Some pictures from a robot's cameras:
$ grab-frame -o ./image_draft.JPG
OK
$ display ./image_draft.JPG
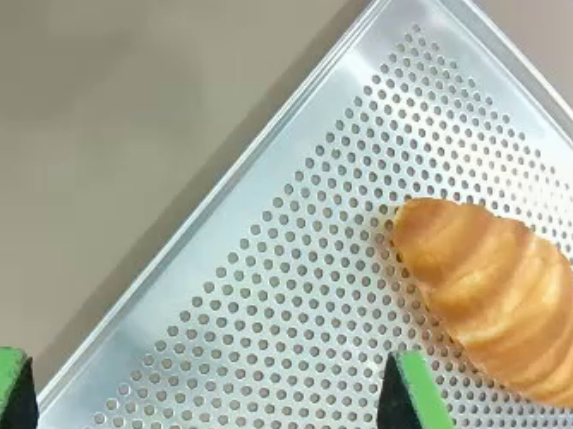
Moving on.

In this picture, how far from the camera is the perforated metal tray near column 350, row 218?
11.3 inches

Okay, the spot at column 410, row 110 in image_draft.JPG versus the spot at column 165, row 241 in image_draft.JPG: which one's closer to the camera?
the spot at column 165, row 241 in image_draft.JPG

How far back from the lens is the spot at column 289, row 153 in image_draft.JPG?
11.0 inches

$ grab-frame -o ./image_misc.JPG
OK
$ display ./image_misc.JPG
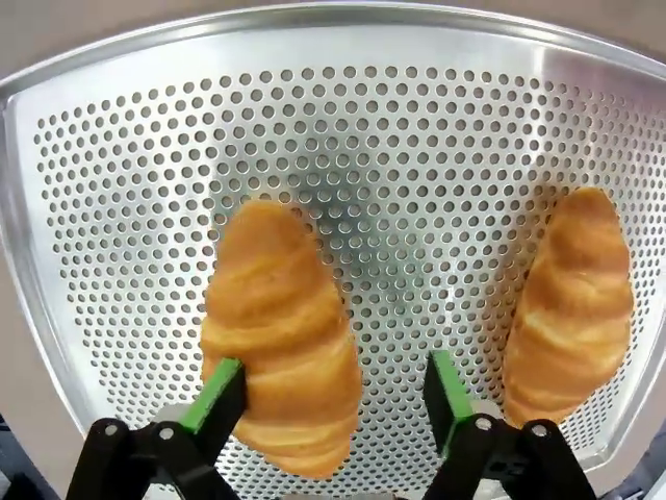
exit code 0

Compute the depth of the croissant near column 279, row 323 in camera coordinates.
5.0 inches

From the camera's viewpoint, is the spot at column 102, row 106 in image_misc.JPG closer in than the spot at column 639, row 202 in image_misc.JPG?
yes

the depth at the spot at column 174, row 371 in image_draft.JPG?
10.1 inches

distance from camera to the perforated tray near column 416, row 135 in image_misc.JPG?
5.7 inches

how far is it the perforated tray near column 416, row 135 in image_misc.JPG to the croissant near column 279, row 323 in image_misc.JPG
3.6 inches

